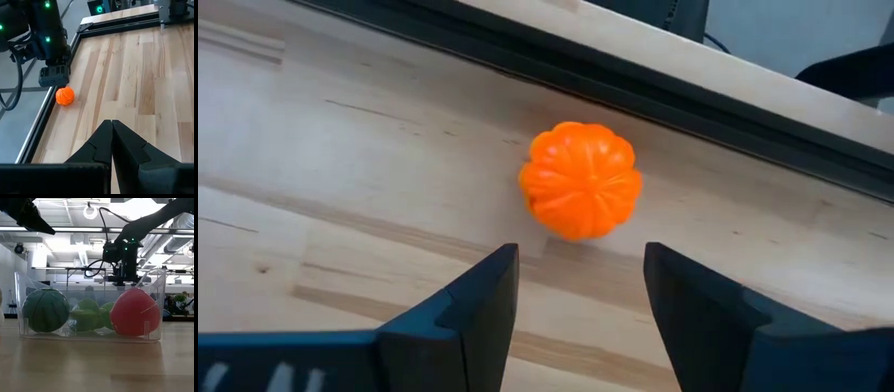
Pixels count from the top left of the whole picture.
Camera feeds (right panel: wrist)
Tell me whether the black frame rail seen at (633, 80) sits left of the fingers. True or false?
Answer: False
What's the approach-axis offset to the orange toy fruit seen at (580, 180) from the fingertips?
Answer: Around 4 centimeters forward.
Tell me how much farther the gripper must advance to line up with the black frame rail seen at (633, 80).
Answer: Roughly 8 centimeters.
